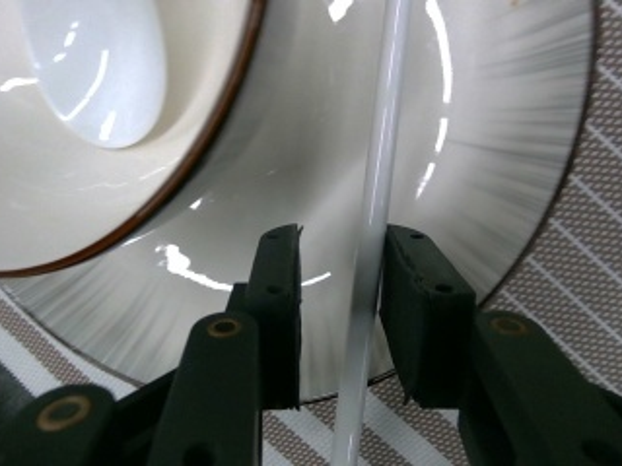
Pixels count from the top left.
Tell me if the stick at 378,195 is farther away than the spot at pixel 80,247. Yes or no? Yes
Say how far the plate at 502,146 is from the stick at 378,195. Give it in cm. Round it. 4 cm
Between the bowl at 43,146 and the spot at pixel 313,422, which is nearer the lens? The bowl at 43,146
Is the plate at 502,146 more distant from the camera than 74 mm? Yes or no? Yes
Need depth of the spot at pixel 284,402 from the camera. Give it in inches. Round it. 3 in
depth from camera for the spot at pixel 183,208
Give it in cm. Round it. 14 cm
